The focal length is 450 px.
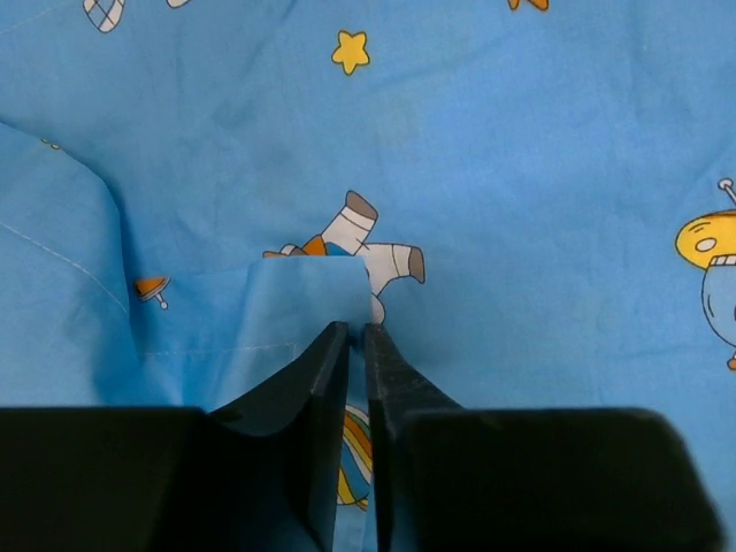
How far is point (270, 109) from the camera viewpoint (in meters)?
0.15

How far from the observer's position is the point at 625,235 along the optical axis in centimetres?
12.5

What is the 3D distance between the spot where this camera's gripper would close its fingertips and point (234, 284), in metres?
0.05

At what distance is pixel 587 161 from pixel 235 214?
114mm

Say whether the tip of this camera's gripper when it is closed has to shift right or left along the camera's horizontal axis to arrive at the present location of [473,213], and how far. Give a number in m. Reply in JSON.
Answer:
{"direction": "right", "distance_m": 0.037}

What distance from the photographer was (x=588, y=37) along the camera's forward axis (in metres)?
0.12

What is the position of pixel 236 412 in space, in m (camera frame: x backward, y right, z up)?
(-0.076, -0.023, -0.022)

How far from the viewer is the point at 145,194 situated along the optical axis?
0.17 m

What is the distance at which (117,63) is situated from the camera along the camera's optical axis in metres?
0.16

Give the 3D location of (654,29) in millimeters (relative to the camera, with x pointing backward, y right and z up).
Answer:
(-117, 75, 67)

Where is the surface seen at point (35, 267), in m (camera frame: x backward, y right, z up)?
(-0.162, -0.123, 0.006)

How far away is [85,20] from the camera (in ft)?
0.54

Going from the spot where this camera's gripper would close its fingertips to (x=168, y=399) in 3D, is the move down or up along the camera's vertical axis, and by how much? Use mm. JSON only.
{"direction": "down", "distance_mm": 29}

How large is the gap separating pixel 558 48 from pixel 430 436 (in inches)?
5.04

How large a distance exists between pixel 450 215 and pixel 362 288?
35 mm

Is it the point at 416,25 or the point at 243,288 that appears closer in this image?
the point at 416,25

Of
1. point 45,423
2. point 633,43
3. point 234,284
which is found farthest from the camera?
point 234,284

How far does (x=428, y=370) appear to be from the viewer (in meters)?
0.14

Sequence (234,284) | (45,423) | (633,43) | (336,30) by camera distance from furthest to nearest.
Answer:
(234,284) > (336,30) > (633,43) > (45,423)

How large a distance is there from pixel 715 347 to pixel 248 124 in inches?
6.18

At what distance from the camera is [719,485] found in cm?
12.9

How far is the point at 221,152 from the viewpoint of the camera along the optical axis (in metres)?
0.16

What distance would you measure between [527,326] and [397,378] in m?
0.06

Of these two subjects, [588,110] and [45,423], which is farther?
[588,110]

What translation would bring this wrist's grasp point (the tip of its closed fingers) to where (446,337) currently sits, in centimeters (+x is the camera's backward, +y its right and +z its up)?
(0.7, 3.0, -0.1)

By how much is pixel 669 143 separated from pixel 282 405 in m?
0.12

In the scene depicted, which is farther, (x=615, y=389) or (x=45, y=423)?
(x=615, y=389)
